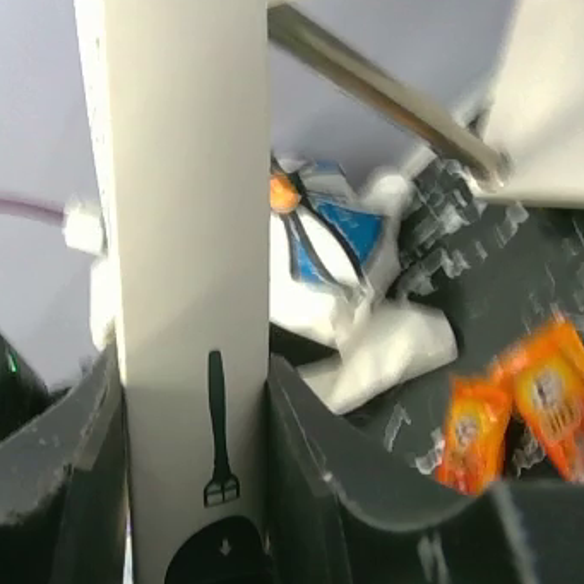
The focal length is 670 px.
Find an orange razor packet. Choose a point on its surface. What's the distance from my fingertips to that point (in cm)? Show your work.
Where the fingertips would meet: pixel (200, 356), depth ≈ 14.9 cm
Orange razor packet: pixel (478, 420), depth ≈ 49.9 cm
Ahead = object depth - fingertip depth = 49.9 - 14.9 = 35.0 cm
Right of the fingertips ≈ 20.3 cm
Down from the fingertips ≈ 9.3 cm
Distance = sqrt(ahead^2 + right^2 + down^2) = sqrt(35.0^2 + 20.3^2 + 9.3^2) = 41.5 cm
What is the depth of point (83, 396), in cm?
10.6
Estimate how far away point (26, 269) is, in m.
0.707
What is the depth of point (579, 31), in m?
0.480
